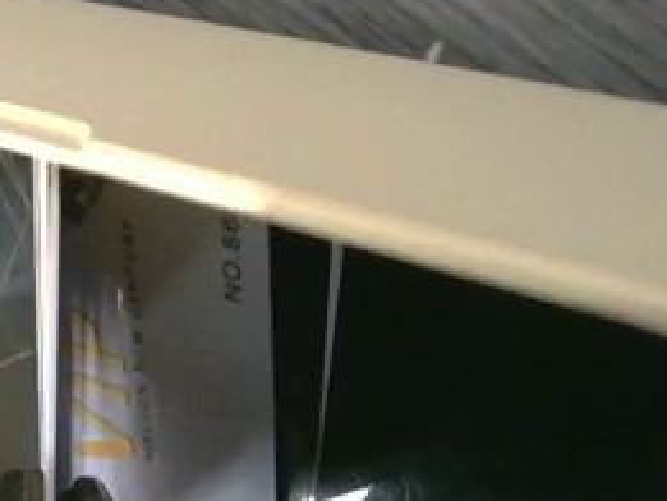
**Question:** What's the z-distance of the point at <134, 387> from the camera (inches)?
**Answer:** Approximately 6.0 inches

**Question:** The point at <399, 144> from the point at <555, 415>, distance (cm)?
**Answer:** Approximately 3.8 centimetres

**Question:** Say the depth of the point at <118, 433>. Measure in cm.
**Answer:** Approximately 15.9 centimetres

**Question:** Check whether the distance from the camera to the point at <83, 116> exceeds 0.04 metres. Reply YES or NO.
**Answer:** YES

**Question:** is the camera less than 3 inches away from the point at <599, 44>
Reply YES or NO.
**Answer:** NO

